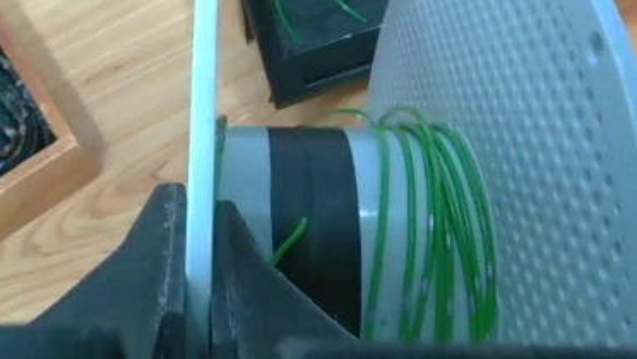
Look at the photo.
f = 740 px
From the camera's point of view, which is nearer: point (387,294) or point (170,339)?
point (170,339)
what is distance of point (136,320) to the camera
around 8.0 cm
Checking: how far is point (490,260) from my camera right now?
around 16.0 cm
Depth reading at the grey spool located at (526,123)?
around 14.8 cm
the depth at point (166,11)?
around 40.5 cm
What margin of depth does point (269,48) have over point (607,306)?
around 21.8 cm
